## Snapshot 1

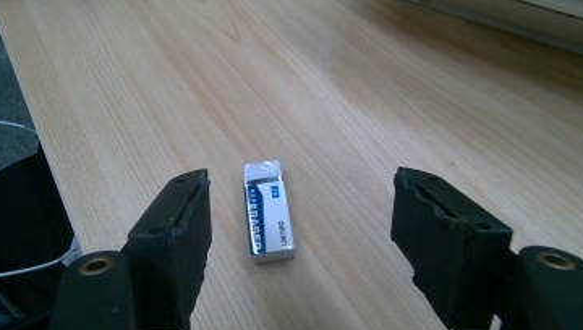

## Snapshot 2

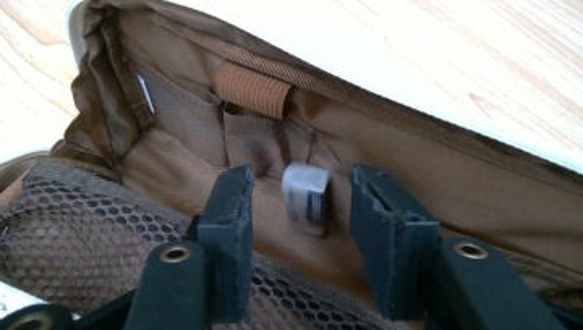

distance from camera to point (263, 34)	9.7 centimetres
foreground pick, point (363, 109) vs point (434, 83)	point (363, 109)
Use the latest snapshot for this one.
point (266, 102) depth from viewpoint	11.5 centimetres
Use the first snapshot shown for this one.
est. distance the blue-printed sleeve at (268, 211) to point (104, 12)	19.2 centimetres
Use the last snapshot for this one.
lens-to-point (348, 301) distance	12.0 centimetres
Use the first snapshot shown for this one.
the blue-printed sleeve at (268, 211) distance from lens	14.6 centimetres
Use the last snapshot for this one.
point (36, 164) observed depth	12.8 centimetres
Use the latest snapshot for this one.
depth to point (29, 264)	11.1 centimetres
